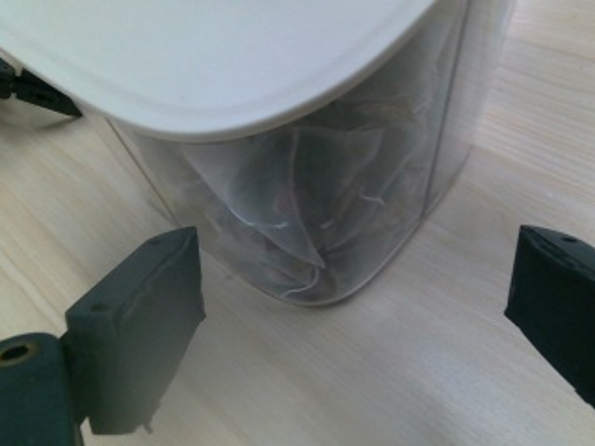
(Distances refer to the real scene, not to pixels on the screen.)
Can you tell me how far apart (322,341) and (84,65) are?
0.13 meters

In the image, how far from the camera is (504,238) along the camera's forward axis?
18.2 centimetres

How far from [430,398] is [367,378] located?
0.080ft

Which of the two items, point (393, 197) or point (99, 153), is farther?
point (99, 153)

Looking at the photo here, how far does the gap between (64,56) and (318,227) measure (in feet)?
0.28

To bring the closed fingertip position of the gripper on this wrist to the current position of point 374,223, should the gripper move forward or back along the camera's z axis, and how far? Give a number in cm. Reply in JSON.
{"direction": "forward", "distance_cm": 3.3}

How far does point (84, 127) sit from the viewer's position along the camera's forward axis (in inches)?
11.09

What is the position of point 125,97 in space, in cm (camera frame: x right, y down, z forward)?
(-3.9, -2.9, 9.5)

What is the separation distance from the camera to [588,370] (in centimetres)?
7.0

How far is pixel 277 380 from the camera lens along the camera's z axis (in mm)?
161

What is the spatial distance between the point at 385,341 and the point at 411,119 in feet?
0.29

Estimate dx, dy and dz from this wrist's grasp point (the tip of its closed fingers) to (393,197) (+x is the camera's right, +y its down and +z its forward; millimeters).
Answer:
(19, -15, 31)

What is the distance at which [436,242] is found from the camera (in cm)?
18.7

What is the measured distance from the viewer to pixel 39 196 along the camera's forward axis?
0.25 metres

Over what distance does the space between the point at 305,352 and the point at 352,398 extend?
2.6 cm

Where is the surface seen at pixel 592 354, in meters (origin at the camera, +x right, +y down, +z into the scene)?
(0.053, 0.023, 0.069)

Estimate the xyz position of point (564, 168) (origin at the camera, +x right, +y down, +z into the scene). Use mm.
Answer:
(139, -29, 201)

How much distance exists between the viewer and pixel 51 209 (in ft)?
0.78

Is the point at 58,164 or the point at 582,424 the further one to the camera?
the point at 58,164

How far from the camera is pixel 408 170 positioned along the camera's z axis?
0.14 metres

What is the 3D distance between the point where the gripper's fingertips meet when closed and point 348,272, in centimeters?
4.9

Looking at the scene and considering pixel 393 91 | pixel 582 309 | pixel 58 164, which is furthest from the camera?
pixel 58 164

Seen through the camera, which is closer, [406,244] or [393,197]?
[393,197]

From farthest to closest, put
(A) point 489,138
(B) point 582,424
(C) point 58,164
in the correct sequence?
(C) point 58,164 → (A) point 489,138 → (B) point 582,424

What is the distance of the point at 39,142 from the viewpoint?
10.98 inches

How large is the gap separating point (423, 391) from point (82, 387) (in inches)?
4.81

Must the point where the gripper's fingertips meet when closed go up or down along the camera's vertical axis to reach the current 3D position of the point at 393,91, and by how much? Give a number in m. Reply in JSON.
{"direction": "up", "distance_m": 0.043}
